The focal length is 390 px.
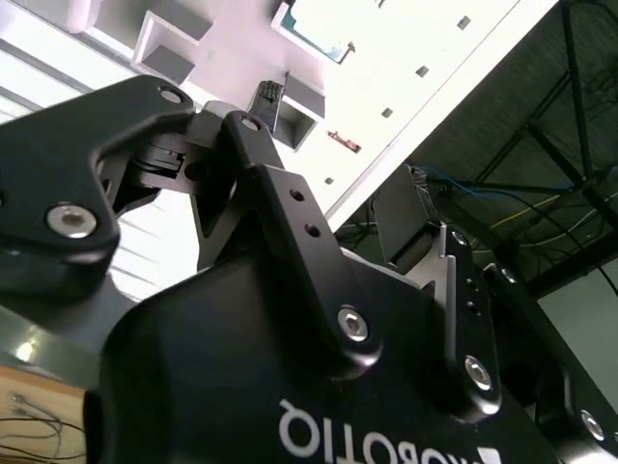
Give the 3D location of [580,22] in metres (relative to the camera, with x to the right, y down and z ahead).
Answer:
(0.700, -0.531, 0.966)

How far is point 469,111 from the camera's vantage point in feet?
3.691

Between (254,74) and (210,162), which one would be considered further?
(254,74)

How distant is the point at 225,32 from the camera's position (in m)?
0.269

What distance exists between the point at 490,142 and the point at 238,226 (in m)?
1.272

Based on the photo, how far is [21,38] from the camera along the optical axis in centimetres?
28.0

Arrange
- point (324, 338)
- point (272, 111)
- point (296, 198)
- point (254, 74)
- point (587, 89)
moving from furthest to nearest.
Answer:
point (587, 89), point (254, 74), point (272, 111), point (296, 198), point (324, 338)

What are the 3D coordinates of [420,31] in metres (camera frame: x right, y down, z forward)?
(0.081, -0.142, 0.271)

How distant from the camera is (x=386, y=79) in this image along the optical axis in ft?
0.967

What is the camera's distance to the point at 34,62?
0.292 metres

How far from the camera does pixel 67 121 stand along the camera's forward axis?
0.078m

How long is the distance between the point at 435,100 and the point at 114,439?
311mm

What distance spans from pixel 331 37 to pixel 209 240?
205 millimetres

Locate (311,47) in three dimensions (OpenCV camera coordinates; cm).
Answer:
(0.3, -12.7, 26.4)

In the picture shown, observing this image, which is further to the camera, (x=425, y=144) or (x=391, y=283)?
(x=425, y=144)

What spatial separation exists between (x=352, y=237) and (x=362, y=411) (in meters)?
1.390

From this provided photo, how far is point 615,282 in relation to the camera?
1.082m

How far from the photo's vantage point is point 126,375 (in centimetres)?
5.5

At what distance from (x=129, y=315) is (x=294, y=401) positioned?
0.099ft

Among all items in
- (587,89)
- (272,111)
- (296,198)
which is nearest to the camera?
(296,198)

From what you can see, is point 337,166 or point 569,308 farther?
point 569,308

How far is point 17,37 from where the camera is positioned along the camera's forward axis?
280 millimetres

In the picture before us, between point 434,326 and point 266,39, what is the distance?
0.248m
